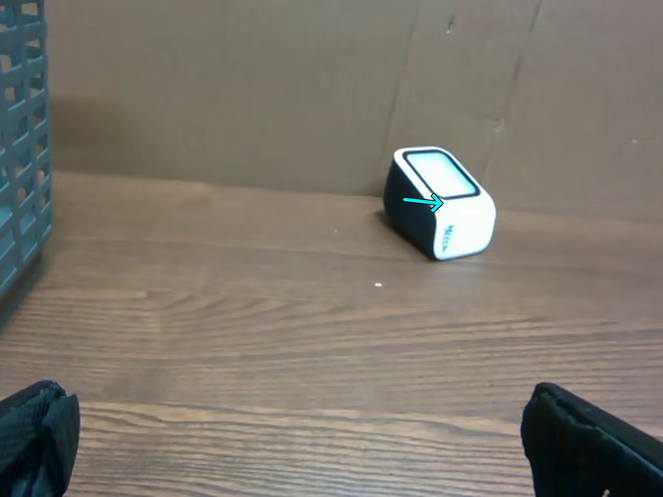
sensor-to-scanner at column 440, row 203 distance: 18.7 inches
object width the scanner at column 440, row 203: 4.0 inches
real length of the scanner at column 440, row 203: 5.7 inches
